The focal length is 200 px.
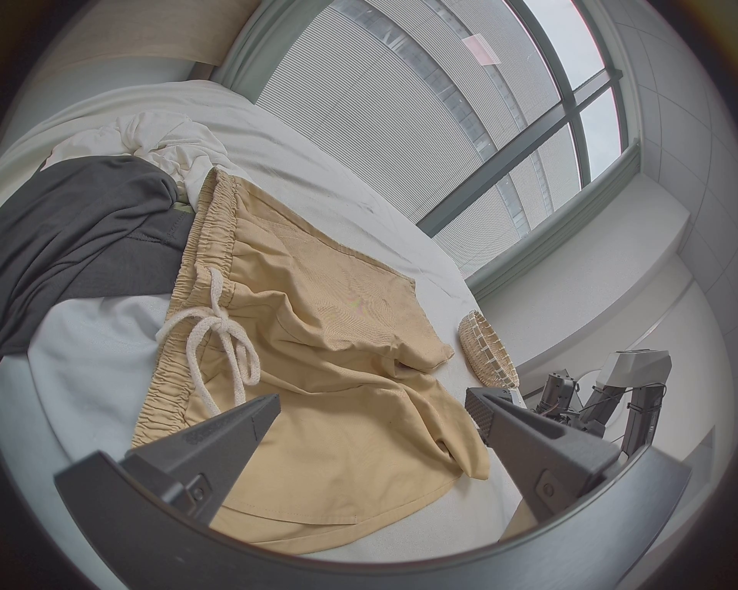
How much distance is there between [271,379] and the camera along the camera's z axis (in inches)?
5.71

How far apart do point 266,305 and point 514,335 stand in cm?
210.4

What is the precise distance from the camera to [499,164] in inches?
41.08

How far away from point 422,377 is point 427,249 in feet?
2.79

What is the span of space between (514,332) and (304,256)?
6.672ft

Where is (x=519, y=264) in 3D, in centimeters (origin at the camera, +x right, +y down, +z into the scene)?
(141.0, -29.6, 157.4)

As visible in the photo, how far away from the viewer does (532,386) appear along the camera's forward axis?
174.7 centimetres

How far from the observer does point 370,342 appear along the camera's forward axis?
0.20 meters

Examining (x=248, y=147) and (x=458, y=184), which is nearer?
(x=248, y=147)

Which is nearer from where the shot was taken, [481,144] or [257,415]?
[257,415]

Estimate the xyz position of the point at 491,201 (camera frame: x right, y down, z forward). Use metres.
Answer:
(0.920, -0.703, 1.249)

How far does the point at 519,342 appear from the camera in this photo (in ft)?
5.12

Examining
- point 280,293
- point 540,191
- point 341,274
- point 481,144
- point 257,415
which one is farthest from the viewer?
point 540,191

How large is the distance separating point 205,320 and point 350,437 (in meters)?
0.18

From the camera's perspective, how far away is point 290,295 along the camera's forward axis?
156 millimetres

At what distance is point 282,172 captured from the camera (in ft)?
1.27

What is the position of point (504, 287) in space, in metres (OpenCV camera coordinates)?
(1.369, -0.078, 1.761)

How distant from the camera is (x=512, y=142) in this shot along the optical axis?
980 mm

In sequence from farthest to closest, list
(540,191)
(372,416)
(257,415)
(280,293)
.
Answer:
(540,191)
(372,416)
(280,293)
(257,415)

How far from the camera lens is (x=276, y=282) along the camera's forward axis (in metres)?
0.15

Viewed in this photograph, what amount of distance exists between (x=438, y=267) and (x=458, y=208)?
2.097 ft

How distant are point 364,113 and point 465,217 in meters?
0.98

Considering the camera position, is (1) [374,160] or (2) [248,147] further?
(1) [374,160]
